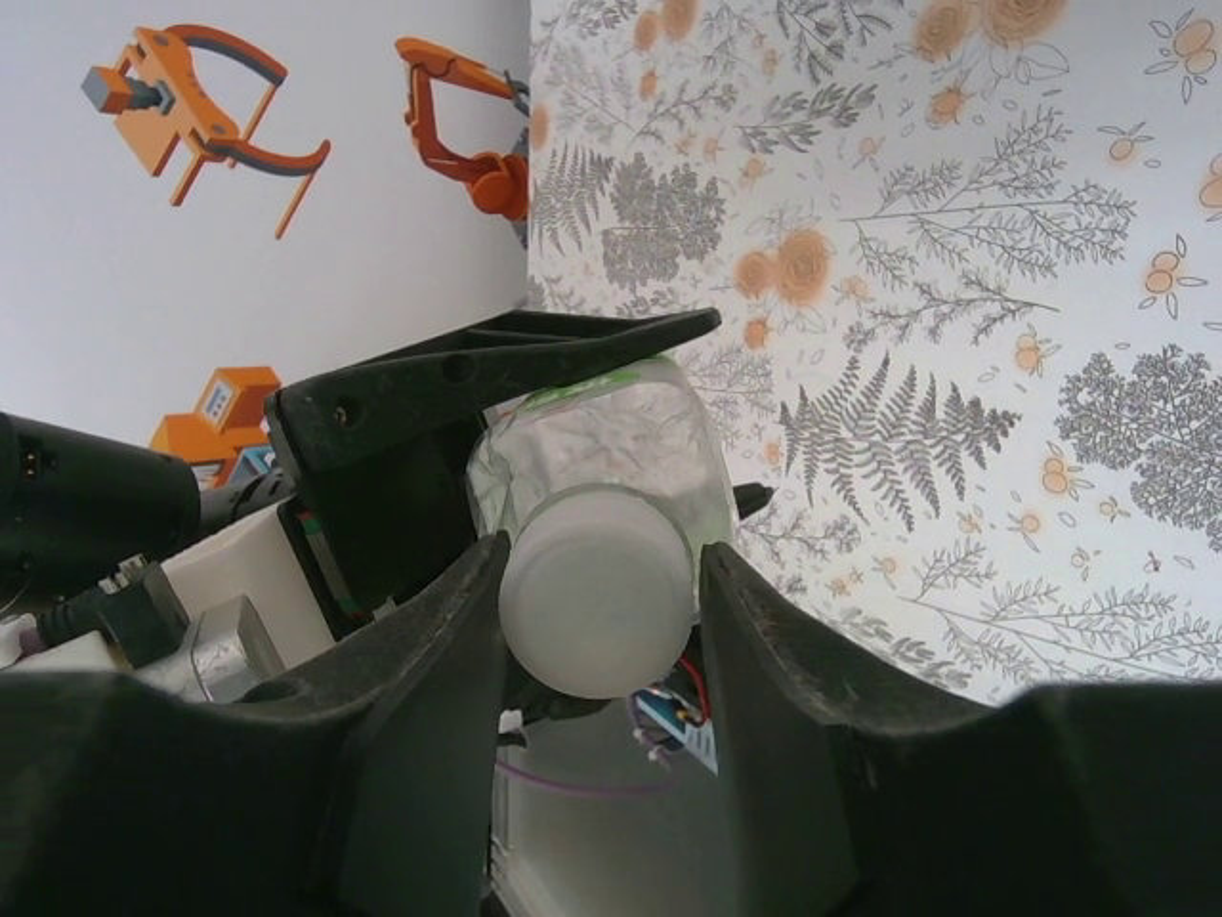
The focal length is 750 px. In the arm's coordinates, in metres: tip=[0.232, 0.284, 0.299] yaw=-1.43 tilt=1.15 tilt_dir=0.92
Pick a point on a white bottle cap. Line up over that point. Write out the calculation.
White bottle cap: pixel (596, 595)
Spot straight below the gripper: (1207, 442)
Error right in the image ≈ 0.017 m, after correcting for the viewing angle (in raw pixels, the point is left of the landing spot)
Error up in the image ≈ -0.001 m
Image right, in the arm's axes = (cos(yaw), sin(yaw)) = (cos(-1.43), sin(-1.43)) = (0.140, -0.990)
Image up, in the arm's axes = (-sin(yaw), cos(yaw)) = (0.990, 0.140)
Move = error right × image right + error up × image up = 0.017 × (0.140, -0.990) + (-0.001) × (0.990, 0.140) = (0.001, -0.017) m
Goal = tip + move = (0.232, 0.284) + (0.001, -0.017) = (0.233, 0.267) m
Distance to move = √(0.001² + (-0.017)²) = 0.017 m
Lined up to begin with (within 0.02 m)? 0.017 < 0.02, so yes
